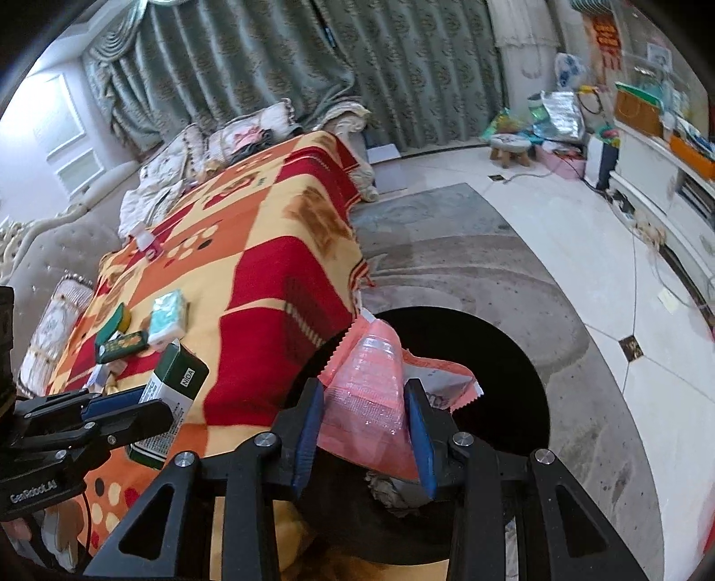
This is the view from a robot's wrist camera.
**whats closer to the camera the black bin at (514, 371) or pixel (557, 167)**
The black bin at (514, 371).

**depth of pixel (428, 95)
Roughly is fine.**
About 1447 millimeters.

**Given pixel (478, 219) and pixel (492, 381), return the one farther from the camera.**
Pixel (478, 219).

